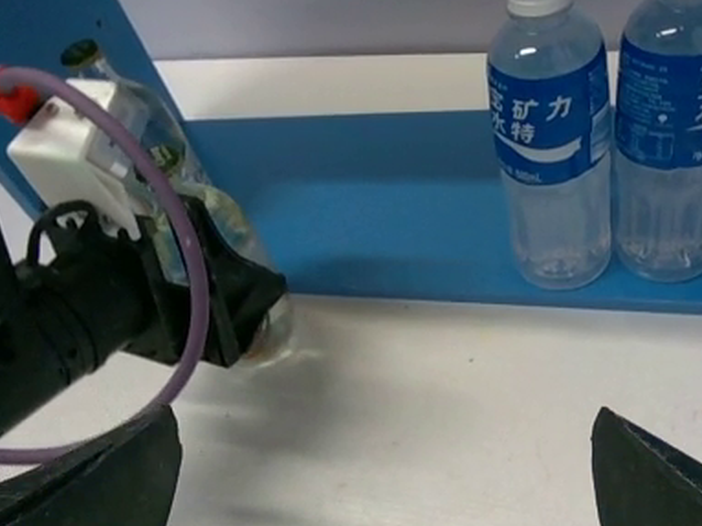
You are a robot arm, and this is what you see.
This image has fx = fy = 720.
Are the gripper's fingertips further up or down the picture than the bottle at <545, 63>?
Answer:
down
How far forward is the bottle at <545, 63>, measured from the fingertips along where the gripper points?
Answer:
around 24.9 cm
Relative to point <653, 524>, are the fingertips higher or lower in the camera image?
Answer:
higher
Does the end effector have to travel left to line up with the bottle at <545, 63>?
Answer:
no
